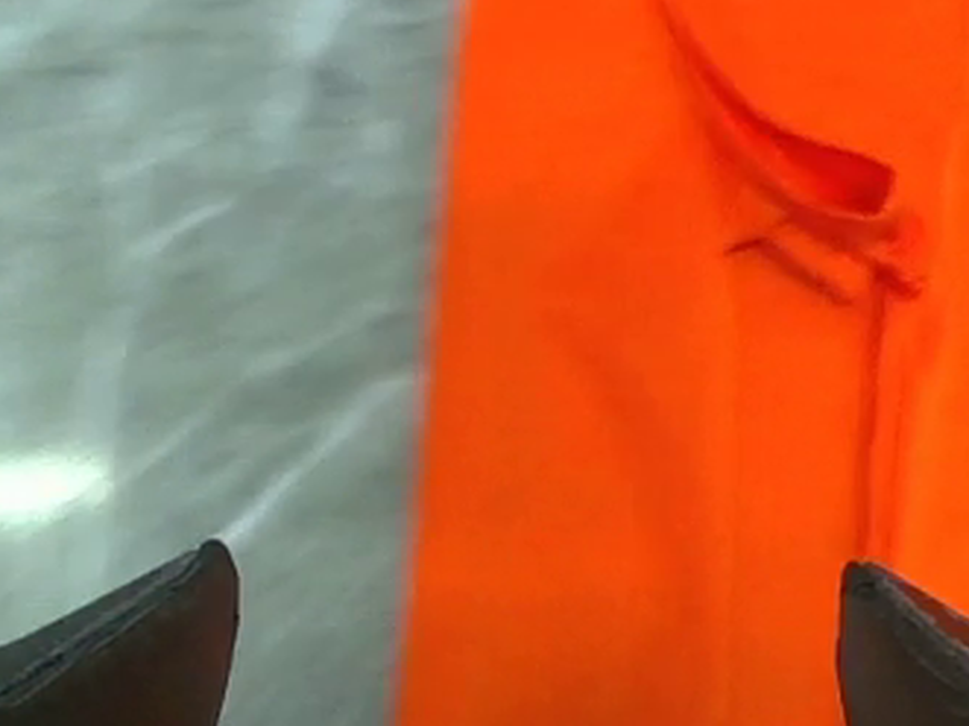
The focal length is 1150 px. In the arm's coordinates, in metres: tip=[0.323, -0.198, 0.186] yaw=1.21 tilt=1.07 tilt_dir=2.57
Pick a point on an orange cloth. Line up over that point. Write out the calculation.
Orange cloth: at (768, 320)
Where the gripper would land: (324, 595)
Gap right in the image ≈ 0.133 m
Gap up in the image ≈ 0.089 m
Image right, in the arm's axes = (cos(yaw), sin(yaw)) = (cos(1.21), sin(1.21)) = (0.353, 0.936)
Image up, in the arm's axes = (-sin(yaw), cos(yaw)) = (-0.936, 0.353)
Move = gap right × image right + gap up × image up = 0.133 × (0.353, 0.936) + 0.089 × (-0.936, 0.353) = (-0.036, 0.156) m
New position = tip + move = (0.323, -0.198) + (-0.036, 0.156) = (0.287, -0.042) m
Distance to move = √((-0.036)² + 0.156²) = 0.160 m
Lined up already (within 0.02 m)? 0.160 ≥ 0.02, so no
